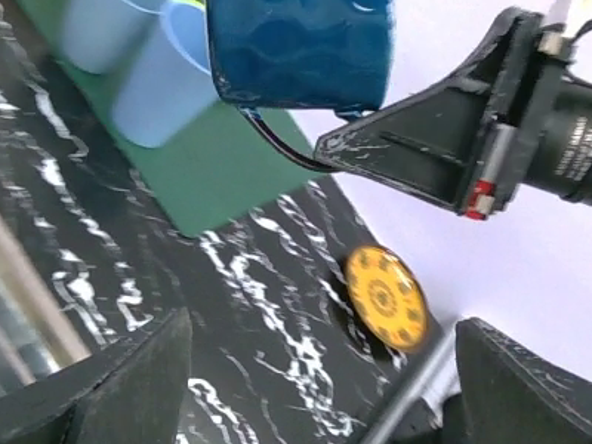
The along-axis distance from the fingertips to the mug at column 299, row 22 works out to 14.3 cm.
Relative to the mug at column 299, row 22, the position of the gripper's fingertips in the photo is lower.
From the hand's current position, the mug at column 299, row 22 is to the left.
